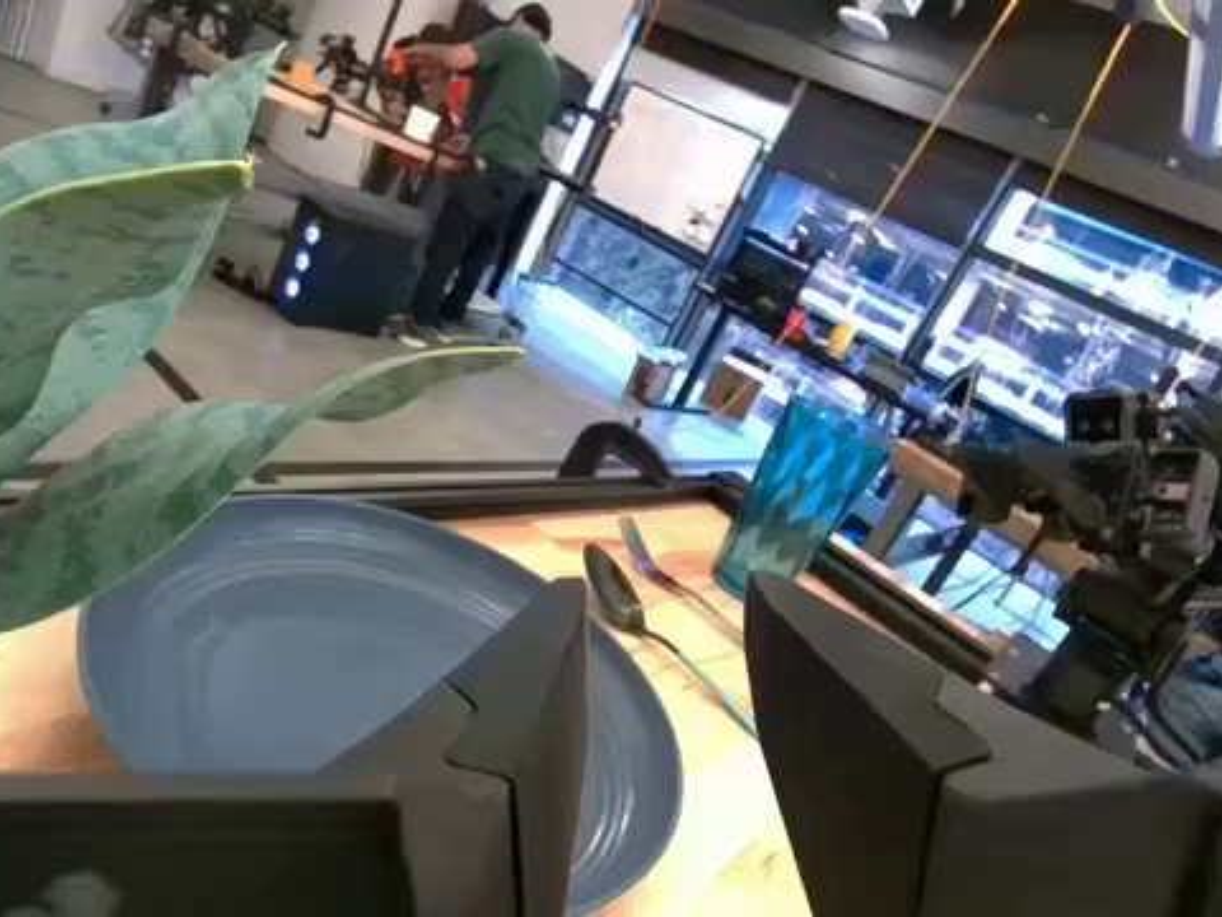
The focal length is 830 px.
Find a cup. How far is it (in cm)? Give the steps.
Pixel: (826, 454)
Endpoints: (753, 479), (839, 522)
Apparent span = √((839 − 753)² + (522 − 479)²) = 96 px
Real span ≈ 7.6 cm
Depth = focal length × real span / apparent span = 830 × 7.6 / 96 = 65.7 cm
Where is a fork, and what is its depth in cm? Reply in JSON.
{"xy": [640, 546], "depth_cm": 64.3}
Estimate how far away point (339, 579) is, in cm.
43.5
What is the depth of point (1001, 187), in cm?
423.8
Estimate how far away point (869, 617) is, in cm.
76.4
